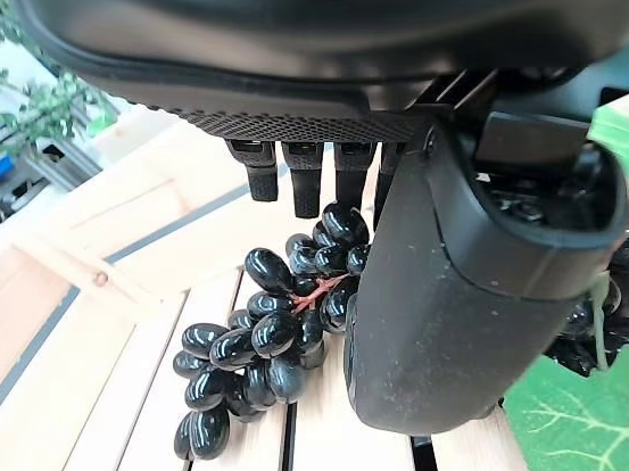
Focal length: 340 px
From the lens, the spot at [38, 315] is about 27.8 centimeters away.
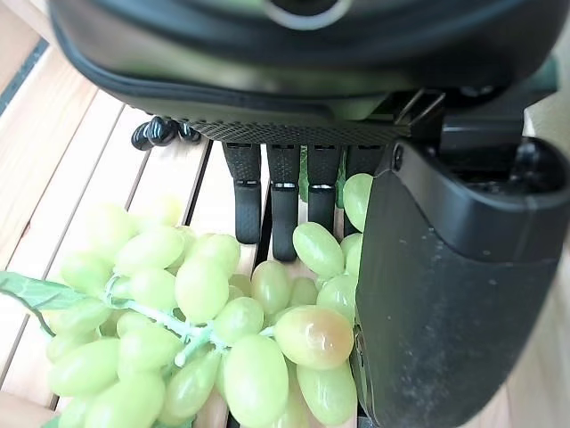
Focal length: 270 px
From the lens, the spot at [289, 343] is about 9.4 centimeters away.
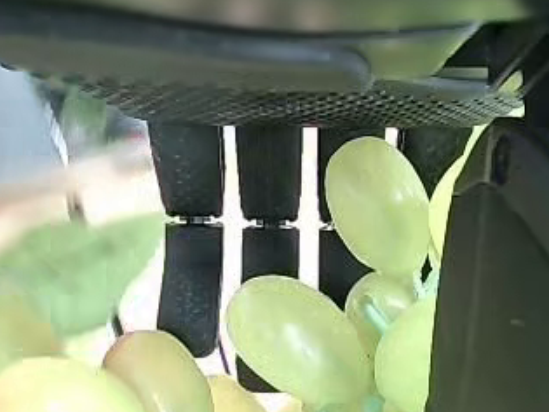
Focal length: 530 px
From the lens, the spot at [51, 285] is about 14.9 centimeters away.
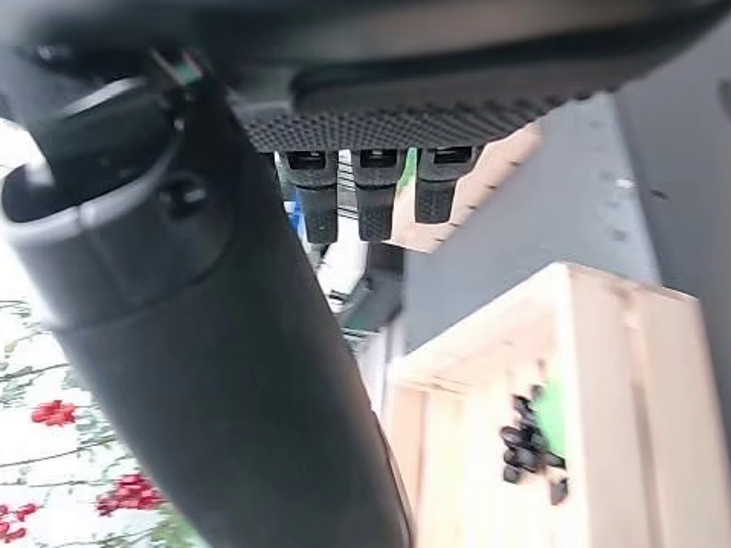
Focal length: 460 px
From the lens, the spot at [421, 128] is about 8.5 centimeters away.
